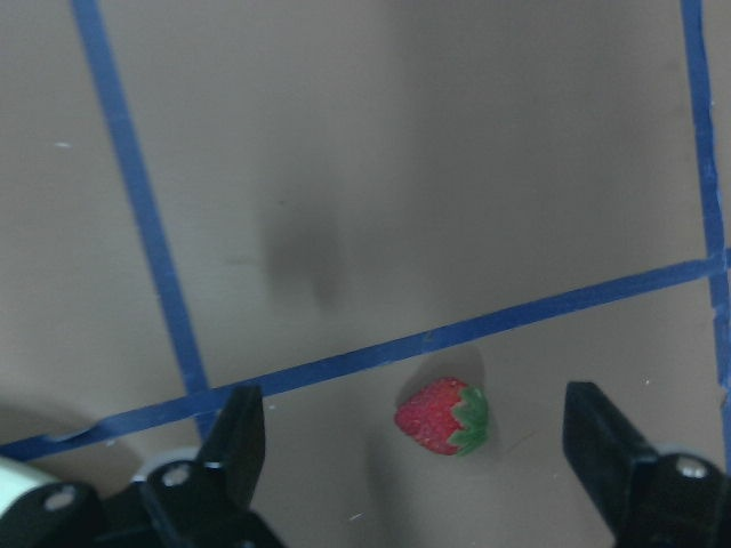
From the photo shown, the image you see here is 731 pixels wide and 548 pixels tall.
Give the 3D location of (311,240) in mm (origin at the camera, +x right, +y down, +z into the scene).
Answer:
(-26, -13, 220)

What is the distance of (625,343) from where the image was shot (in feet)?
0.806

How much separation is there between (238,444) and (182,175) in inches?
4.96

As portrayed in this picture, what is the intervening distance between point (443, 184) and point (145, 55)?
0.412 feet

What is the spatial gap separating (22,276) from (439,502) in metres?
0.202

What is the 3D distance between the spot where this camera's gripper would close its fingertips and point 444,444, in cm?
6.5

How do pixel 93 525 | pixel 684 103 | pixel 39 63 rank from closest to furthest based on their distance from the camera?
pixel 93 525 → pixel 39 63 → pixel 684 103

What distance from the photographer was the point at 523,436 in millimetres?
248

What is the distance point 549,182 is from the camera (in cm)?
22.8

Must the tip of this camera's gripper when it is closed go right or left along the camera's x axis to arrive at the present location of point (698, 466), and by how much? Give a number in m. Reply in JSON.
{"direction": "right", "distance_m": 0.049}

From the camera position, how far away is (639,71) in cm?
22.5

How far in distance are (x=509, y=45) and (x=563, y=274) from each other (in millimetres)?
100

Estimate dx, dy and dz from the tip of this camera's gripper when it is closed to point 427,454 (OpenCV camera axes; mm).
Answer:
(13, 45, 85)

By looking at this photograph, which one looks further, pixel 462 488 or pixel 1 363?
pixel 462 488

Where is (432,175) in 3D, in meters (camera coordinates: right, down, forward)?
(0.024, -0.040, 0.221)

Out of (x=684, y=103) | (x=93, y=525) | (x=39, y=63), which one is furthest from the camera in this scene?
(x=684, y=103)

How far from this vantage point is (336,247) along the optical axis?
222 millimetres

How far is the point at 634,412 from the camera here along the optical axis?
0.253m

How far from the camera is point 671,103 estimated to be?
0.229 m

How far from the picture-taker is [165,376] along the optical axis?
0.727 feet

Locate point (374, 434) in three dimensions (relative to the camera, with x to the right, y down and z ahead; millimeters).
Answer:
(0, 72, 238)

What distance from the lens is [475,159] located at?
0.223 metres

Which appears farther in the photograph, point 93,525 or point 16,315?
point 16,315

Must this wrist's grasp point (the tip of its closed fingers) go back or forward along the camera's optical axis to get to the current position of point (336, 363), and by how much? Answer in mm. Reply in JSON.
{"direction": "forward", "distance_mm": 71}

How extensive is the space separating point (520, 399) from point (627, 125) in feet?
0.424

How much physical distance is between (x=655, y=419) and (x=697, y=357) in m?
0.035

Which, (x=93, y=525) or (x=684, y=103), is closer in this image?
(x=93, y=525)
